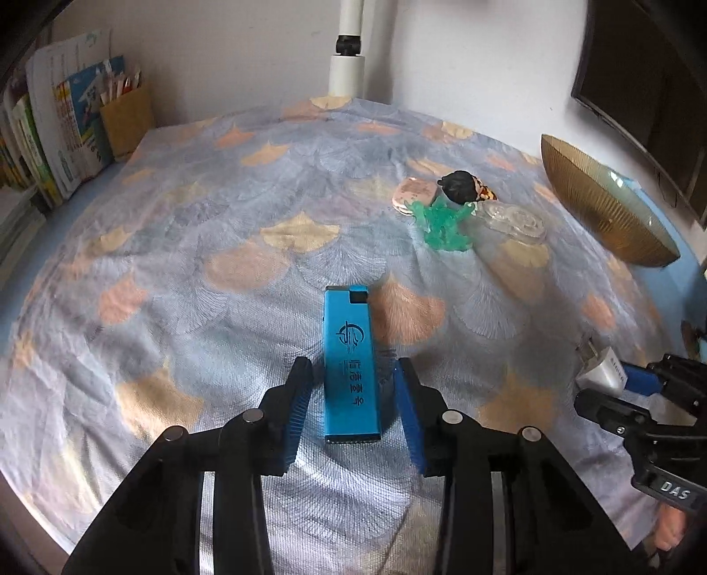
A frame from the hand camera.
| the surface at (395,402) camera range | 0.12 m. |
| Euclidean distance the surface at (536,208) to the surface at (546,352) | 0.19 m. |
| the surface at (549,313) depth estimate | 0.15 m. |
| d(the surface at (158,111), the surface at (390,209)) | 0.49 m. |
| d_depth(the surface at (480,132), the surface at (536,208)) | 0.13 m. |
